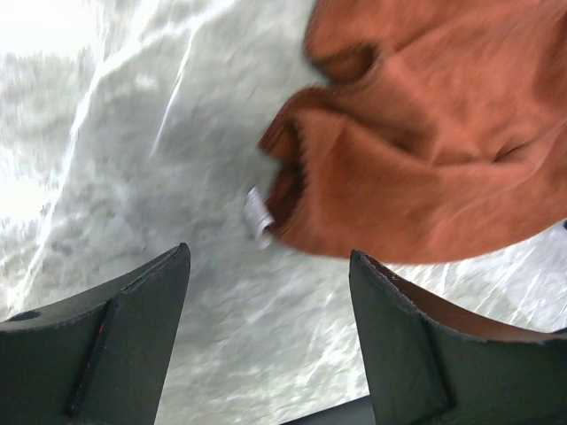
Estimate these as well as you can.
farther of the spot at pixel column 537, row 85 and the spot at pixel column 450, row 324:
The spot at pixel column 537, row 85
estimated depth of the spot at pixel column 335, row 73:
0.17 m
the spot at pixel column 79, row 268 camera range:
0.15 m
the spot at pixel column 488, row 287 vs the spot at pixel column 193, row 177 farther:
The spot at pixel column 488, row 287
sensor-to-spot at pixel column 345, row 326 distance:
0.24 m
